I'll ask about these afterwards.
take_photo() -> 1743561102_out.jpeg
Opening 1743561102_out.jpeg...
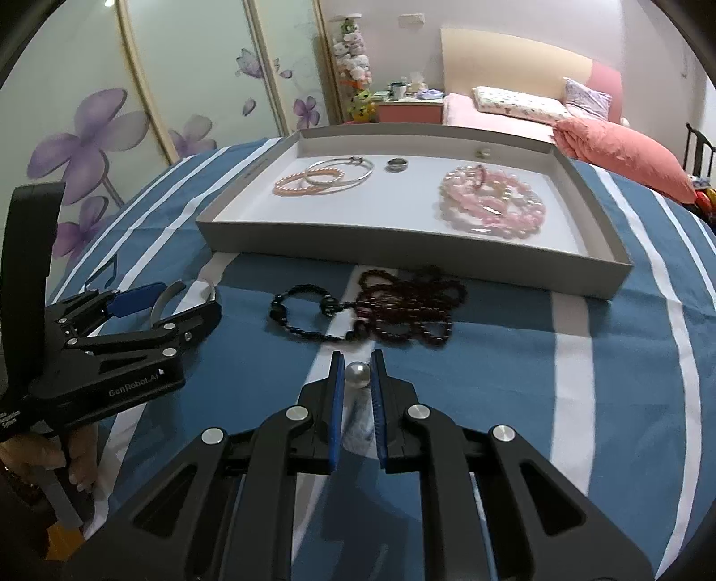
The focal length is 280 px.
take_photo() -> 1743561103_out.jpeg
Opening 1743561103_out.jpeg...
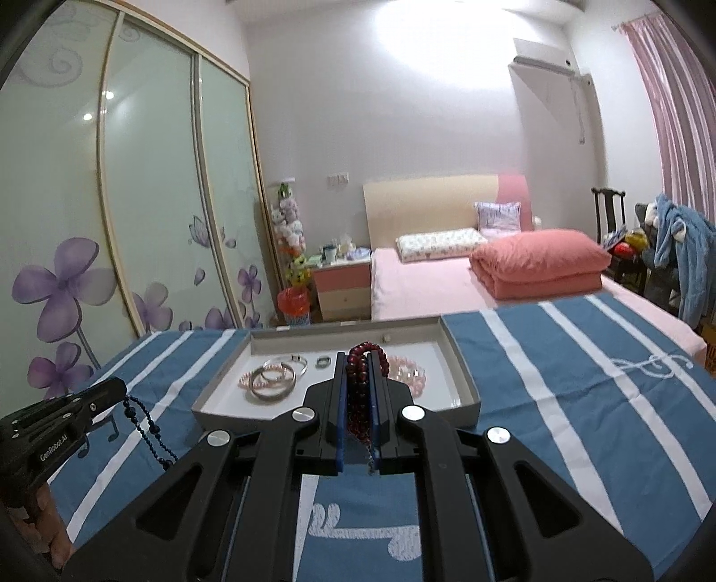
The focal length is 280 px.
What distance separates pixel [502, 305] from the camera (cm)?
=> I'd estimate 114.0 cm.
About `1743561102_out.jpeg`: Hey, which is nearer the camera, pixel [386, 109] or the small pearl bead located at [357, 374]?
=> Going with the small pearl bead located at [357, 374].
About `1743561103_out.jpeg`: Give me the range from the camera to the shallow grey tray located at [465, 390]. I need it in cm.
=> Its depth is about 28.5 cm.
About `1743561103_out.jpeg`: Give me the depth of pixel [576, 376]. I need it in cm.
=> Its depth is about 26.3 cm.
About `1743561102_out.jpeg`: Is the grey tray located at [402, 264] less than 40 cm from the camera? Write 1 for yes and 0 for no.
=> 1
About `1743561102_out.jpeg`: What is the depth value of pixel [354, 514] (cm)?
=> 9.2 cm from the camera.
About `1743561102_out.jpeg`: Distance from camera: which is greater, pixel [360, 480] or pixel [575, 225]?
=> It's pixel [575, 225].
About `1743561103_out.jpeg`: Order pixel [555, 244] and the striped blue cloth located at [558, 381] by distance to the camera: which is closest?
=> The striped blue cloth located at [558, 381] is closer to the camera.
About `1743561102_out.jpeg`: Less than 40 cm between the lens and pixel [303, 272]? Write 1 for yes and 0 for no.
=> 1
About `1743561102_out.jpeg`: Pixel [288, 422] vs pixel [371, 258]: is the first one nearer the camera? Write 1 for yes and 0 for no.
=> 1
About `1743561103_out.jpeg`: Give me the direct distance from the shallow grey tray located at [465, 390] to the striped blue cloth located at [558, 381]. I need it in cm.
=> About 13.3 cm apart.
